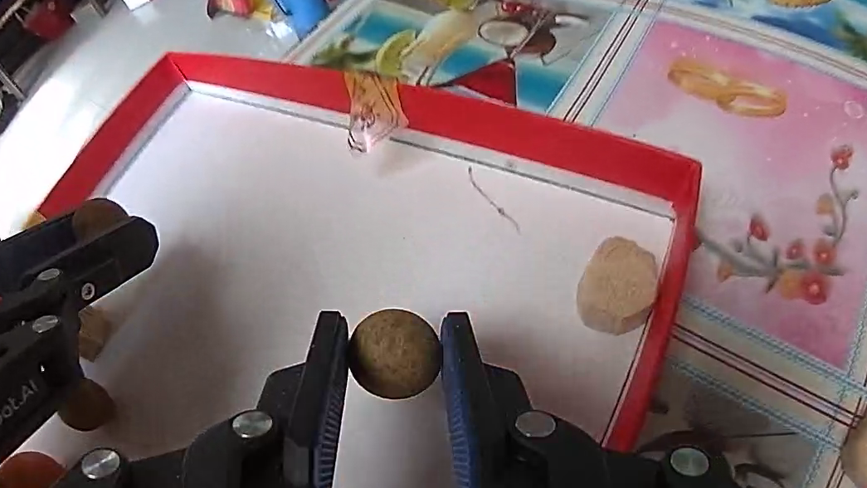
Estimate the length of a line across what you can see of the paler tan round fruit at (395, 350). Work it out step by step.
Physical span ≈ 2.2 cm
Opposite edges: (390, 400), (400, 308)
Apparent span = √((400 - 390)² + (400 - 308)²) = 93 px
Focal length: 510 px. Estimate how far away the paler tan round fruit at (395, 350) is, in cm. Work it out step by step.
Distance = focal length · physical span / apparent span = 510 · 2.2 / 93 = 12.1 cm
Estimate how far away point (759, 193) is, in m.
0.15
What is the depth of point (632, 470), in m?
0.07
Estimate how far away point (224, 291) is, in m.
0.18
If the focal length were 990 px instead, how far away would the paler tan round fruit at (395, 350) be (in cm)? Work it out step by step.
Distance = focal length · physical span / apparent span = 990 · 2.2 / 93 = 23.4 cm
